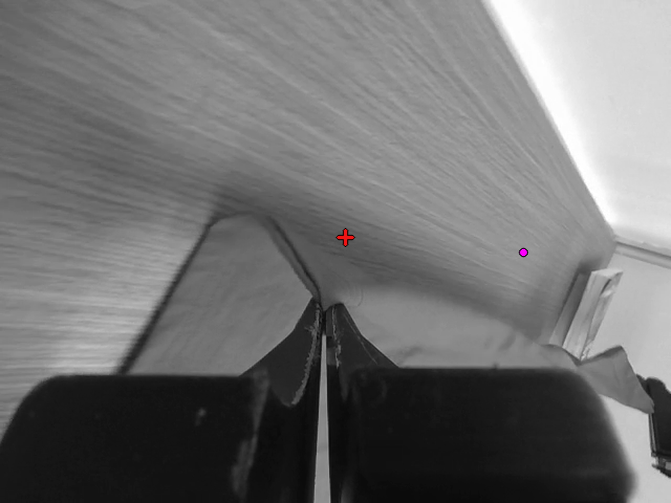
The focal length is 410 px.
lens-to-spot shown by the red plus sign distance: 242 mm.
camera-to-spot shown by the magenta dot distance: 445 mm.
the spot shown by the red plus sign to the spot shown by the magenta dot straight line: 284 mm.
